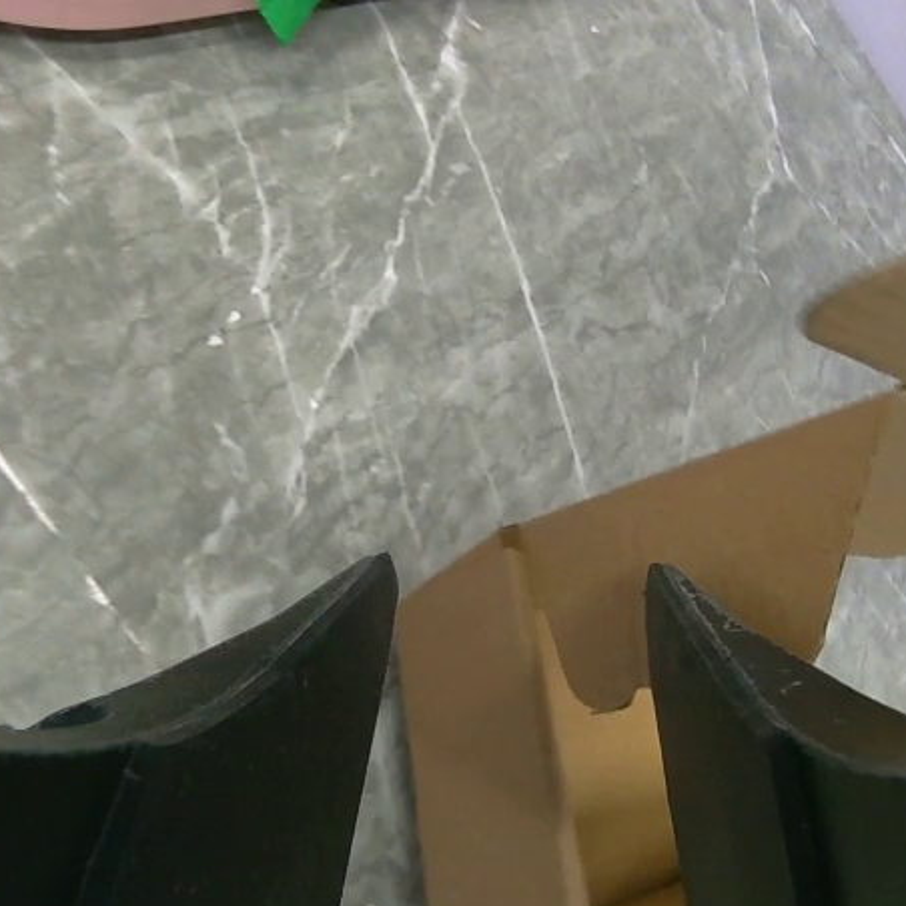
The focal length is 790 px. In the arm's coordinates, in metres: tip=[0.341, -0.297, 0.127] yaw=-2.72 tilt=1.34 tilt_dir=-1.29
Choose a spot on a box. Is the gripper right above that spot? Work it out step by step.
Box: pixel (548, 846)
Going straight down, the gripper lands at: (338, 670)
Error right in the image: about 0.032 m
Error up in the image: about -0.047 m
Image right, in the arm's axes = (cos(yaw), sin(yaw)) = (cos(-2.72), sin(-2.72)) = (-0.912, -0.409)
Image up, in the arm's axes = (-sin(yaw), cos(yaw)) = (0.409, -0.912)
Move = error right * image right + error up * image up = 0.032 * (-0.912, -0.409) + (-0.047) * (0.409, -0.912) = (-0.048, 0.030) m
Target = tip + move = (0.341, -0.297) + (-0.048, 0.030) = (0.293, -0.267) m
Distance to move = sqrt((-0.048)^2 + 0.030^2) = 0.057 m
Lined up (within 0.02 m)? 0.057 >= 0.02, so no
